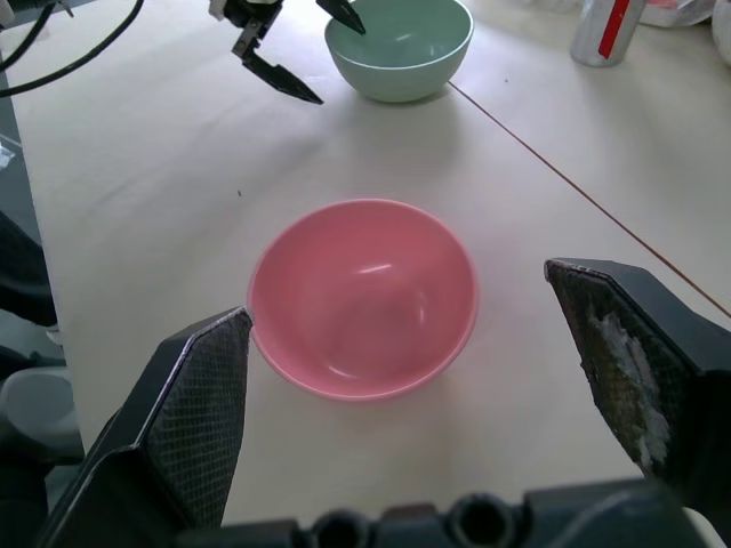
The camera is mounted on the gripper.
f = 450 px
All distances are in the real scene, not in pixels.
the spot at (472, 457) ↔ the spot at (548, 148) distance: 272 millimeters
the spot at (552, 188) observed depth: 359 millimeters
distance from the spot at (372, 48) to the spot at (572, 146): 211 millimeters
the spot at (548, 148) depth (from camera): 386 millimeters
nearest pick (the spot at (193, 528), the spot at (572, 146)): the spot at (193, 528)
